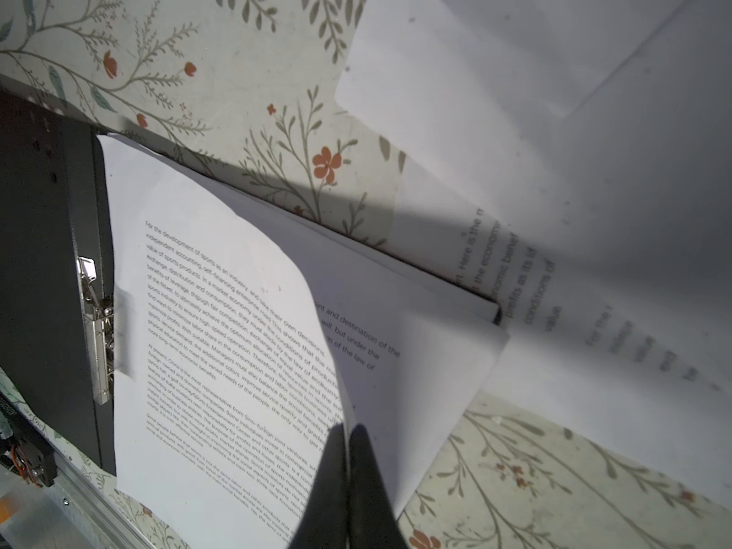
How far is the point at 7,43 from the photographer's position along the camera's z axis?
17.9cm

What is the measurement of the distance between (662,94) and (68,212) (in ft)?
0.966

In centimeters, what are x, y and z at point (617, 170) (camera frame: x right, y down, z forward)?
(7.0, -2.7, 8.9)

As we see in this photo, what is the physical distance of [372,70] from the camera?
10.6cm

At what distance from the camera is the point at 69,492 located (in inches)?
14.49

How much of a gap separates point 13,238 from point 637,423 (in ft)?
1.334

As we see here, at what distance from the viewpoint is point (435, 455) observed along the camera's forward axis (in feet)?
0.444

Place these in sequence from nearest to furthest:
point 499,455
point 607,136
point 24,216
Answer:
point 607,136 → point 499,455 → point 24,216

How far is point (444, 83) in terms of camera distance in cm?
9.9

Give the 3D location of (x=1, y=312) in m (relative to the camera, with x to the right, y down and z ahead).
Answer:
(-0.372, 0.036, 0.294)

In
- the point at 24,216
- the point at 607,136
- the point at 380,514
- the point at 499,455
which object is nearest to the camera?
the point at 380,514

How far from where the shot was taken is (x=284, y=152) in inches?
5.07

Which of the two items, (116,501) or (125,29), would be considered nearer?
(125,29)

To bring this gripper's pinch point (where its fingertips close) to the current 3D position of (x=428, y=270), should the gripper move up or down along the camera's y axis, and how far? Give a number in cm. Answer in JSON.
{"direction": "up", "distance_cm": 5.0}

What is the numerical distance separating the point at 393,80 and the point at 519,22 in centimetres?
3.8

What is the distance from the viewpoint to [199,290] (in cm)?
16.5

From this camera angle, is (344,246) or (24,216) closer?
(344,246)

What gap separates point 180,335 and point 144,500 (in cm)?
20.0

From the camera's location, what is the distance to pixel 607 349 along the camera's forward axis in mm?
104

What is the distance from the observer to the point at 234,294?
155 millimetres

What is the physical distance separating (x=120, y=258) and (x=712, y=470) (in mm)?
281

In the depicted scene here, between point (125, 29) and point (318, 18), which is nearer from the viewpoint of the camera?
point (318, 18)

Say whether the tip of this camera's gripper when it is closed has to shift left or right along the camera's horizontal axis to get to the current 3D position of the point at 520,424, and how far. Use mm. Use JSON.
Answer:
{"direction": "right", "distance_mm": 65}

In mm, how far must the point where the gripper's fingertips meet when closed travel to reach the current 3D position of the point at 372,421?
51

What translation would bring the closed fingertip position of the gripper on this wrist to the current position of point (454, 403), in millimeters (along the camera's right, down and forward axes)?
(41, -1, 29)

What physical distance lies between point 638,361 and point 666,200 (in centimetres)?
4.7

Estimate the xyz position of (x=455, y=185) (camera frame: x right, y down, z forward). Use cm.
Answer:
(3.0, -2.9, 10.7)
